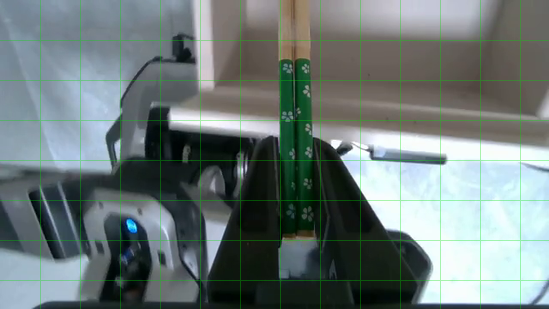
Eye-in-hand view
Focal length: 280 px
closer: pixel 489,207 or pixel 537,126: Pixel 537,126
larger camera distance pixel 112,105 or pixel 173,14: Pixel 112,105
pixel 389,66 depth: 16 in
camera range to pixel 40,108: 40 in
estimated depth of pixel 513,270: 35 in
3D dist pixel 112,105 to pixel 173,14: 16 in
